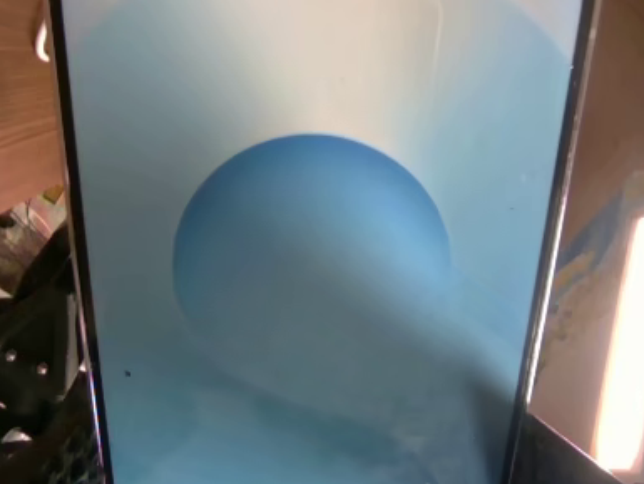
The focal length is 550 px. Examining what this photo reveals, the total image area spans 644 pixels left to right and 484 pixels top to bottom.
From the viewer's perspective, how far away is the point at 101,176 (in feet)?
0.253

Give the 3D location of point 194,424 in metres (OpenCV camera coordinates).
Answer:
(-0.021, 0.030, 0.089)

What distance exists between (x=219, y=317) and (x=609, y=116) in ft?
3.236

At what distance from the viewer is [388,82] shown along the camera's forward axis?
0.244 feet

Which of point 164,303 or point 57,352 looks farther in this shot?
point 57,352

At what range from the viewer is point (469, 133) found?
7.6 centimetres

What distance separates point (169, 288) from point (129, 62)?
33mm

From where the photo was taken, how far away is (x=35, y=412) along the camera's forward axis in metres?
0.451

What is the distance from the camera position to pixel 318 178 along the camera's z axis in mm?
78

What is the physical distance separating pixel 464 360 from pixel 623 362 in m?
2.391

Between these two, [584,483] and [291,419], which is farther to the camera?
[291,419]

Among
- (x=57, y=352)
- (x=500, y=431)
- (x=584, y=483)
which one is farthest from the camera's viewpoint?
(x=57, y=352)

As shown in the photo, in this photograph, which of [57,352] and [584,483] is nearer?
[584,483]

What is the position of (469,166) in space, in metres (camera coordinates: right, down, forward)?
(0.021, -0.011, 0.077)

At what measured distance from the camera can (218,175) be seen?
0.254ft

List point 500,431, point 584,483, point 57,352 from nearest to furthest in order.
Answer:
point 584,483 → point 500,431 → point 57,352

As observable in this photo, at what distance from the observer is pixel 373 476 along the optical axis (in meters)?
0.092

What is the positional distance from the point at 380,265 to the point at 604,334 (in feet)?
9.955

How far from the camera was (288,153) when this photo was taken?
7.7 cm

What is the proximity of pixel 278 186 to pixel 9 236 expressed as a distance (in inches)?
109.25

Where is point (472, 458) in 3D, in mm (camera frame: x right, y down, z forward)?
(25, 36, 90)

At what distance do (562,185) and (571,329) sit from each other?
3036mm

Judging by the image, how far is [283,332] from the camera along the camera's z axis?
85 mm
